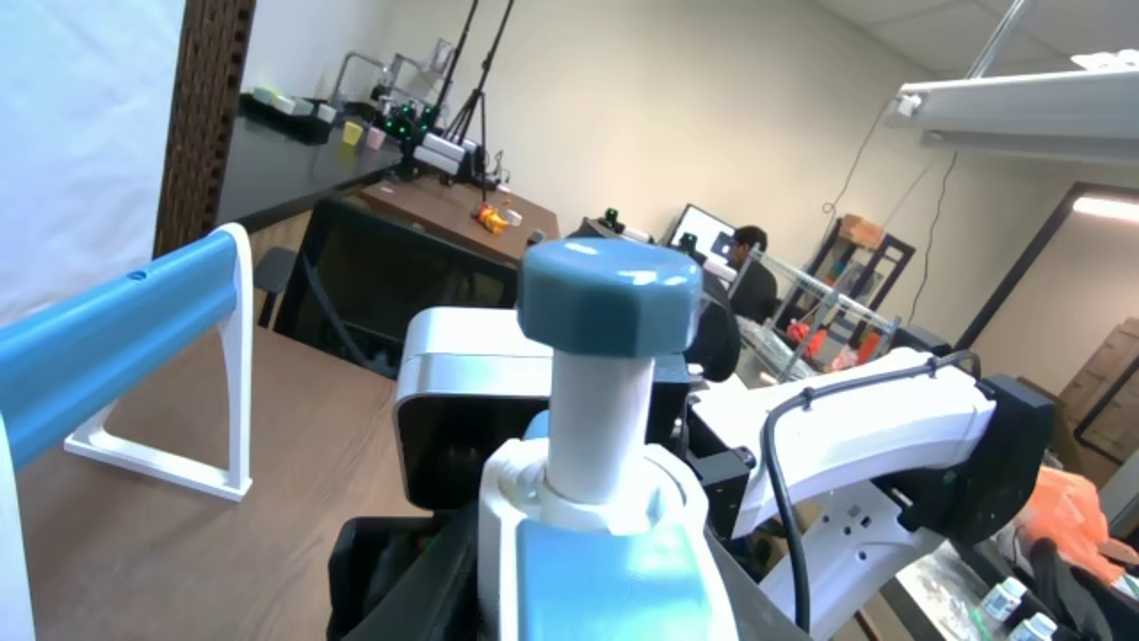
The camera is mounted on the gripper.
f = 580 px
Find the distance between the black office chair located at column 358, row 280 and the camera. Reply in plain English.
The camera is 46.0 inches from the black office chair located at column 358, row 280.
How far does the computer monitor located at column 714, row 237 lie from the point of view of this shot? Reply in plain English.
The camera is 173.8 inches from the computer monitor located at column 714, row 237.
